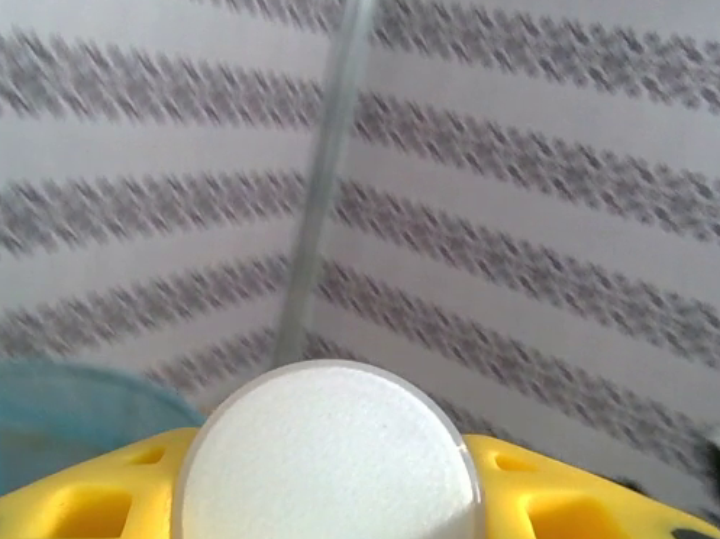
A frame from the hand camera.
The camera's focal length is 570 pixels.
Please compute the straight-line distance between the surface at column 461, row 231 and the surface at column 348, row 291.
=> 21.7cm
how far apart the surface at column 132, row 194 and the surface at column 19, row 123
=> 15.1cm
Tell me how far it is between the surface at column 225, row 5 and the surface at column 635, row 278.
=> 57.7cm
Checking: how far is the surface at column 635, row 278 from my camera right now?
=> 69.7cm
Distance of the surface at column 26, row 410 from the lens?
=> 41.9cm
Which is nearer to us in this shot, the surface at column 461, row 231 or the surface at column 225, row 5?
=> the surface at column 225, row 5
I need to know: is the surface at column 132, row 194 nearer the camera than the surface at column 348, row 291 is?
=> yes
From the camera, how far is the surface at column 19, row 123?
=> 48.9cm
